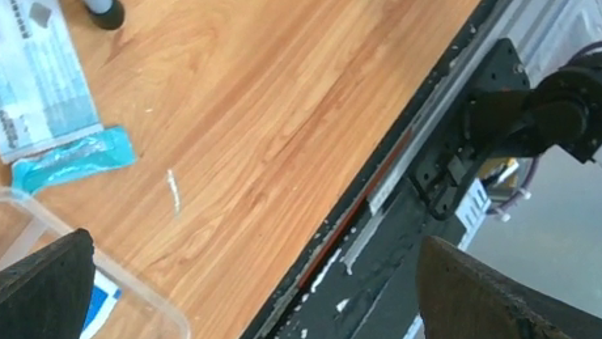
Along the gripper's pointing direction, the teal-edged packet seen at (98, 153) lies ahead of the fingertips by 14.1 cm.
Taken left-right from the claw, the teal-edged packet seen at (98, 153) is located 9.3 cm to the left.
